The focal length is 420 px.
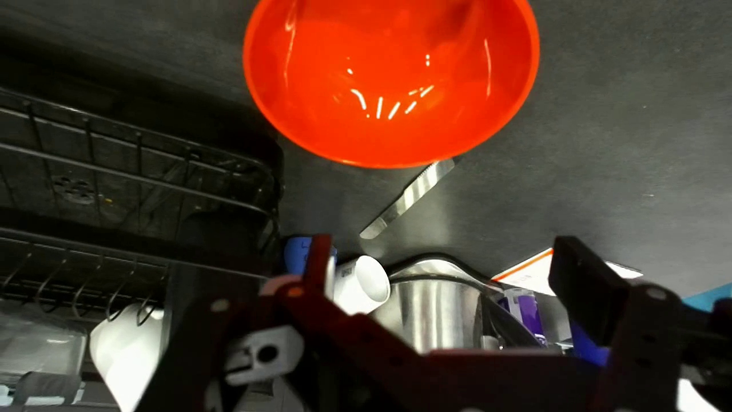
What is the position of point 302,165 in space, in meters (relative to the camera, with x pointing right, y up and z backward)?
(-0.050, 0.032, -0.329)

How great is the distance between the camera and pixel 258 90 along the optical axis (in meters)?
0.198

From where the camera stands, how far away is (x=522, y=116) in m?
0.288

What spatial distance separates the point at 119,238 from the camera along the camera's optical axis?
7.10 inches

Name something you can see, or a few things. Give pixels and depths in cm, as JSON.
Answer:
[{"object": "knife", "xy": [409, 197], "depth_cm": 35.9}, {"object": "bowl", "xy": [392, 80], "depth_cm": 24.9}]

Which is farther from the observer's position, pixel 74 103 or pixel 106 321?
pixel 106 321

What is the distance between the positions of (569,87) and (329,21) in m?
0.159

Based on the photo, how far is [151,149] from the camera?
0.815ft

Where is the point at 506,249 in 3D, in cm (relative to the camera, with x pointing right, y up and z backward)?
(14.5, -4.4, -43.4)

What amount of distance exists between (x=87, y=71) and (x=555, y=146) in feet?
1.044

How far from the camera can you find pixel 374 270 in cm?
45.0

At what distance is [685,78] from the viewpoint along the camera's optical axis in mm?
264

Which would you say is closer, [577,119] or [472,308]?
[577,119]

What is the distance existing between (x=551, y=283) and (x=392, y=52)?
149 millimetres

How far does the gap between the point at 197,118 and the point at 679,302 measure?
0.254 metres

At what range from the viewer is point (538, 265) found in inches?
17.90

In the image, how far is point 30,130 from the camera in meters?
0.239

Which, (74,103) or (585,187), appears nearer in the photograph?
(74,103)
